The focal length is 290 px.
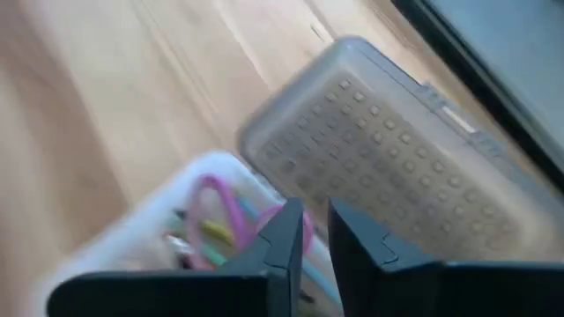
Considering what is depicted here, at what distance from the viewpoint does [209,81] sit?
0.23 metres

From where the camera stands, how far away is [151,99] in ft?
0.71

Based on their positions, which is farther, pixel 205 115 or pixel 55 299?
pixel 205 115

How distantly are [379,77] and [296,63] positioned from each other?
0.08 meters

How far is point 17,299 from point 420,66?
1.168 feet

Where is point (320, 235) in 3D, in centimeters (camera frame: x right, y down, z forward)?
(2.3, 5.4, 20.3)

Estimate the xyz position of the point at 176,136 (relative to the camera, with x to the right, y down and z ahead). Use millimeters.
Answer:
(-82, -17, 211)

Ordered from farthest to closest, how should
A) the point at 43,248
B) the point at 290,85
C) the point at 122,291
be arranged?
the point at 290,85, the point at 43,248, the point at 122,291

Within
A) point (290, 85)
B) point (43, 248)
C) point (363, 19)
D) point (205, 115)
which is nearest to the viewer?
point (43, 248)

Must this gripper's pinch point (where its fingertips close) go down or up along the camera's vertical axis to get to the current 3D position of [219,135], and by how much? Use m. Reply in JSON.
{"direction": "up", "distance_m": 0.037}

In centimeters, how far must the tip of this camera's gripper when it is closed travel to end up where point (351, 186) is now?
11.8

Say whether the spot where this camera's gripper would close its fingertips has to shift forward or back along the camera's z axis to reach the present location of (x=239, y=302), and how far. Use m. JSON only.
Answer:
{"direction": "back", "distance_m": 0.073}

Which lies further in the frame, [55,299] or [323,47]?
[323,47]

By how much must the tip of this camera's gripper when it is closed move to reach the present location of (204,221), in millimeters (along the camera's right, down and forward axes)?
(-65, 22, 77)

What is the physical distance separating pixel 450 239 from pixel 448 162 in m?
0.07

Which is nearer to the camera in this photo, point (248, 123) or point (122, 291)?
point (122, 291)

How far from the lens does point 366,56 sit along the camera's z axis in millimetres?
276

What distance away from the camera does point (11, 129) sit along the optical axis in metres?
0.19

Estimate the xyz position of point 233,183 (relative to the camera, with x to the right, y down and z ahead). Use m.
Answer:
(-0.038, 0.017, 0.200)

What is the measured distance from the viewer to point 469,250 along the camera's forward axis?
22.4cm

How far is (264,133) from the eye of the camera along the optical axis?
0.22 metres

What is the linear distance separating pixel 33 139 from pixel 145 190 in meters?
0.08

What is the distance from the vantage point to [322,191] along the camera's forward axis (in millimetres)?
214

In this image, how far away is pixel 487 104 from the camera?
0.918 feet

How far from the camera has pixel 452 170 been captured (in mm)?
249

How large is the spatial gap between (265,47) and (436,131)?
0.568 ft

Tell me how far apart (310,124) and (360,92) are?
61 mm
